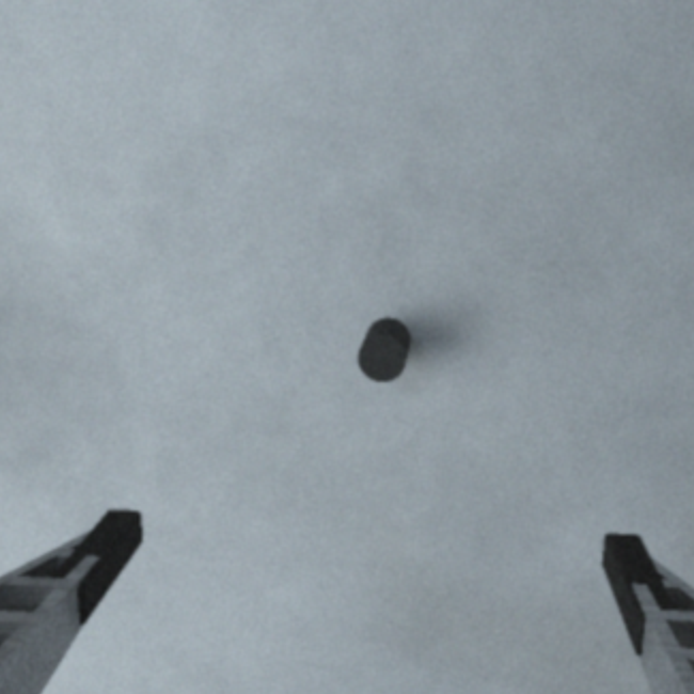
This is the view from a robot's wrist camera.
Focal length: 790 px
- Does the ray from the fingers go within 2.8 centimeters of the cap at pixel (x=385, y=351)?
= yes
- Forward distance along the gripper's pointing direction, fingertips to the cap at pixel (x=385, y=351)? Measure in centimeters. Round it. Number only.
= 9
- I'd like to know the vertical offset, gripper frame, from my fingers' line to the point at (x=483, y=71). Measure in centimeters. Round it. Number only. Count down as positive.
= -9
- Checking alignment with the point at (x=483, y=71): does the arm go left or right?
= right
